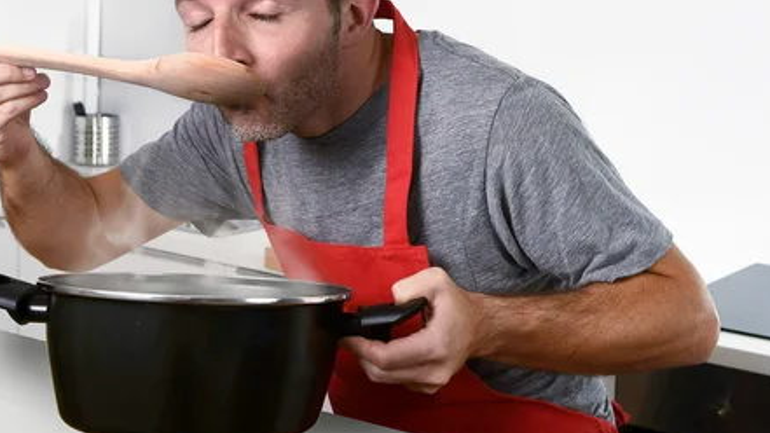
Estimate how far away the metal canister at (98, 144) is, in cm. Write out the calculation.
Edge pixels: (95, 114), (95, 167)
Physical size ≈ 13.7 cm
Apparent size = 167 - 114 = 53 px
Focal length ≈ 1150 px
Distance = focal length * physical size / apparent size = 1150 * 13.7 / 53 = 297.3 cm
